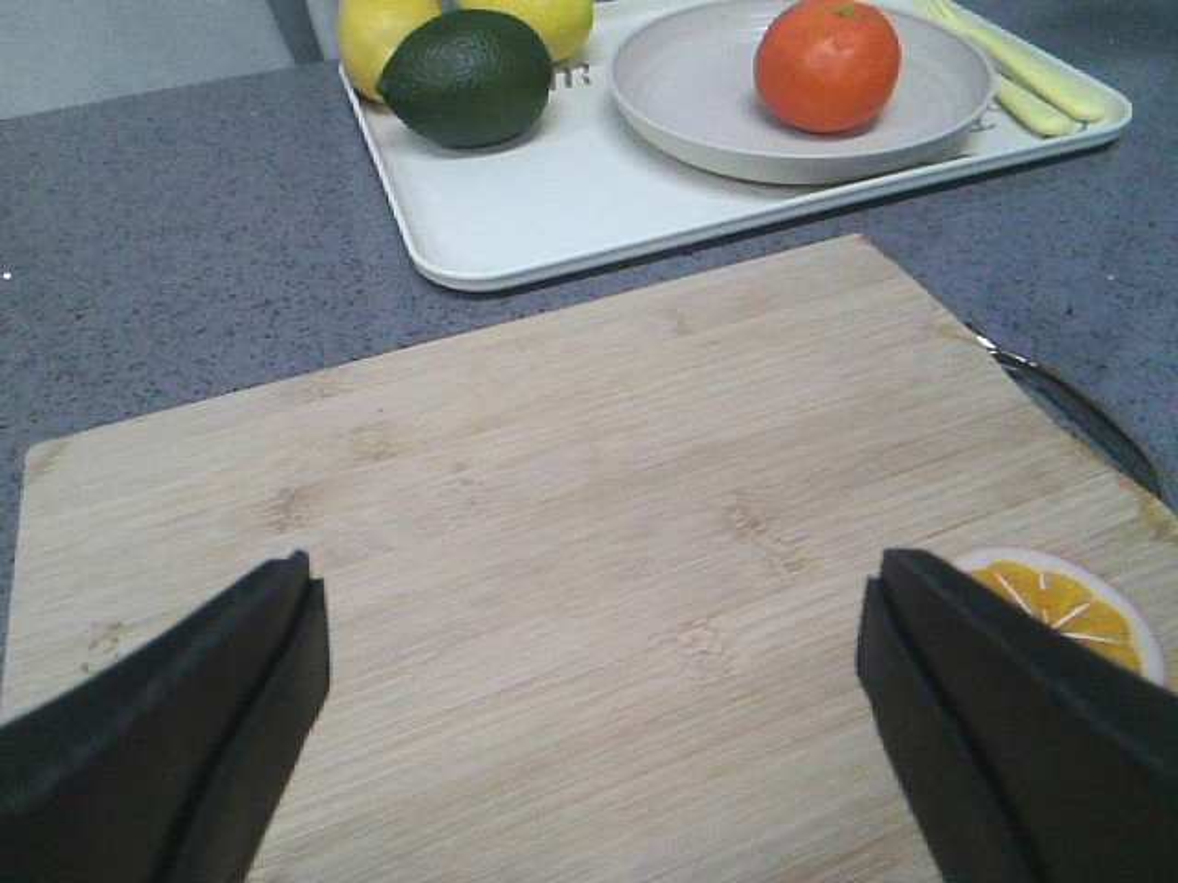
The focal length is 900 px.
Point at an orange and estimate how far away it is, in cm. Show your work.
Location: (829, 54)
Endpoints: (753, 67), (899, 67)
Size in pixels = 899 - 753 = 146 px
True size: about 7.0 cm
Distance = focal length * true size / size in pixels = 900 * 7.0 / 146 = 43.2 cm
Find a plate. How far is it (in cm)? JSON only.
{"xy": [685, 92], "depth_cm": 52.3}
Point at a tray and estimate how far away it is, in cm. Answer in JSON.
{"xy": [578, 197], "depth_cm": 44.3}
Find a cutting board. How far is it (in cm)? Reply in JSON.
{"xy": [595, 528], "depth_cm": 28.0}
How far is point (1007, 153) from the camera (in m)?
0.439
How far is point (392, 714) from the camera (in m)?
0.237
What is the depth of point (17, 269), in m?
0.418
